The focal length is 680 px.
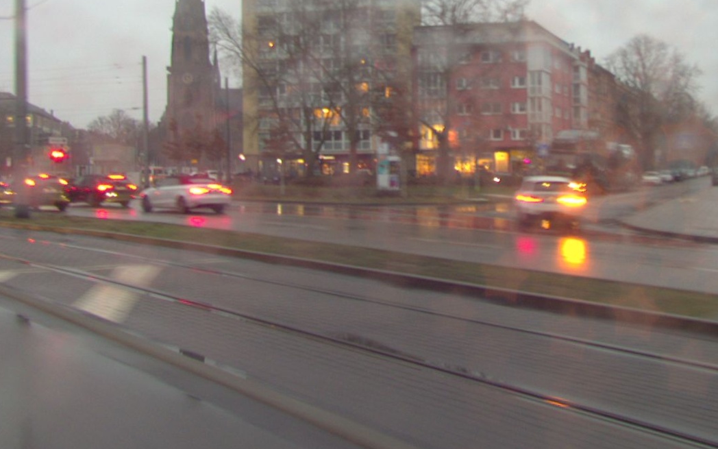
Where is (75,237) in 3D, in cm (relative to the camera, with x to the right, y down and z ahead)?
(-658, 26, 1637)

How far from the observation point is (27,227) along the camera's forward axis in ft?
61.0

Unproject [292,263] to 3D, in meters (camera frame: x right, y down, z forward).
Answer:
(-1.01, 0.57, 10.70)

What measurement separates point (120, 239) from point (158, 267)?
446cm

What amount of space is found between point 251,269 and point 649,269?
239 inches

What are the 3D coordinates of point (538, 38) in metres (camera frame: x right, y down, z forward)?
(20.10, -20.14, 73.98)

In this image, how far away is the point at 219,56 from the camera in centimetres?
6058

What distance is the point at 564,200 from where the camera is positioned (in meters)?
18.6

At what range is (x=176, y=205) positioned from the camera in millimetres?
25648

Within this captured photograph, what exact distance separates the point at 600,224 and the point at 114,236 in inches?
484

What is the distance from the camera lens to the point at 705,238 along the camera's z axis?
1575cm

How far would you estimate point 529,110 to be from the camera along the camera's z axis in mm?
74749

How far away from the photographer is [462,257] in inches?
476

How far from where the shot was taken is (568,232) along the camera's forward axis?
18335 millimetres

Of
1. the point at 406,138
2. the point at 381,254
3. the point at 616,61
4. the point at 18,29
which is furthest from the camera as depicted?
the point at 616,61

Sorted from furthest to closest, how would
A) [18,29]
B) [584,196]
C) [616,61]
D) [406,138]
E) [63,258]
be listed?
[616,61]
[406,138]
[18,29]
[584,196]
[63,258]

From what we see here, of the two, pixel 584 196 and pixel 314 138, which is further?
pixel 314 138

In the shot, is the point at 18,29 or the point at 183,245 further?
the point at 18,29

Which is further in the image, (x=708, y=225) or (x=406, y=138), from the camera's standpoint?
(x=406, y=138)

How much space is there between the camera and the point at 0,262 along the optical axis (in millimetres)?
12064

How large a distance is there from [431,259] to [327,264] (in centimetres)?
167

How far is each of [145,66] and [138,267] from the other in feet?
150

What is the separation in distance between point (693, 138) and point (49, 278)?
29.2m
